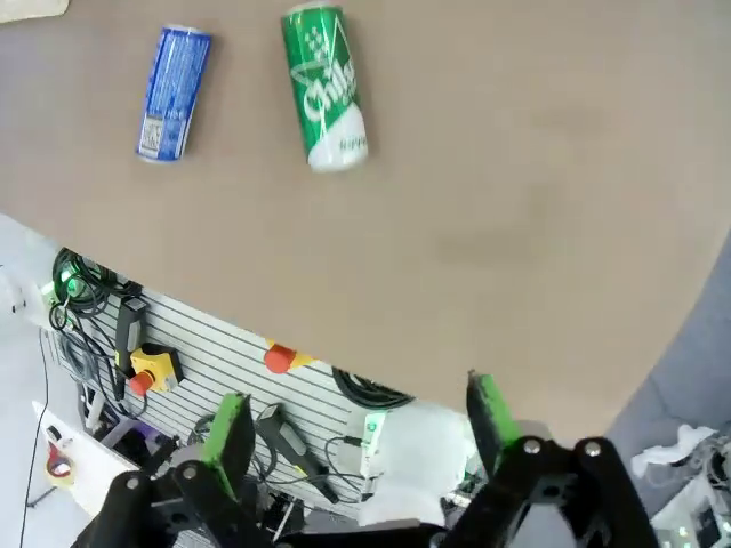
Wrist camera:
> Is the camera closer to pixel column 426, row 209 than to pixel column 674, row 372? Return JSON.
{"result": true}
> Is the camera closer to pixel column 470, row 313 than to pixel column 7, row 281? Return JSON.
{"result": true}
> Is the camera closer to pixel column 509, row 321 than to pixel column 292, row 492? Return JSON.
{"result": true}
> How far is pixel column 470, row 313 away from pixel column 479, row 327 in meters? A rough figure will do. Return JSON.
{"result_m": 0.02}
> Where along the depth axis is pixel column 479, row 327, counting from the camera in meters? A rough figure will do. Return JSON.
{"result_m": 0.39}
